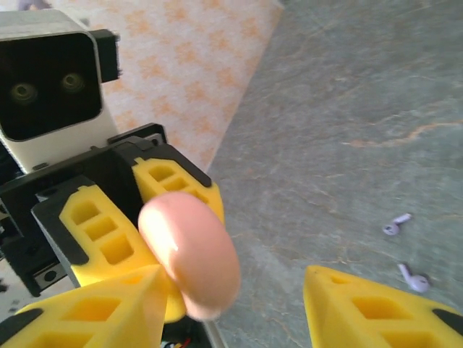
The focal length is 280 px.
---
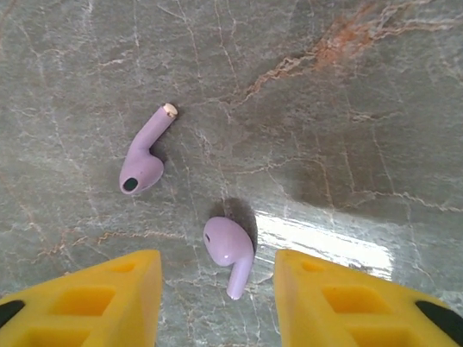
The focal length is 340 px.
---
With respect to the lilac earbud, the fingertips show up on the right side of the frame.
